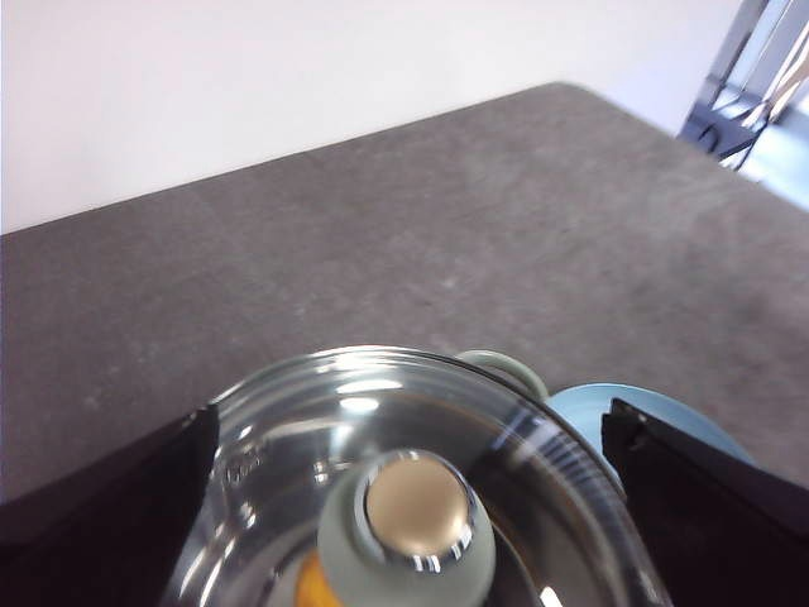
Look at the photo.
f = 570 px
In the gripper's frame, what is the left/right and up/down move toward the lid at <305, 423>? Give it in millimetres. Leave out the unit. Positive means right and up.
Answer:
[-60, -100]
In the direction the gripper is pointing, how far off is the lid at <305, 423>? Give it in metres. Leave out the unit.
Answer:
0.158
